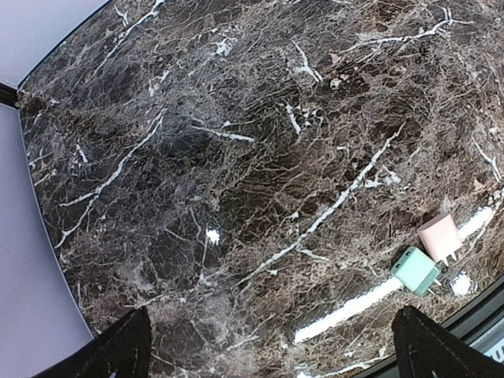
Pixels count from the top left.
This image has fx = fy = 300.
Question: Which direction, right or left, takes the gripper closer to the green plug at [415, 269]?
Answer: right

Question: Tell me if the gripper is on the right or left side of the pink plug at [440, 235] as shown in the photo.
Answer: left

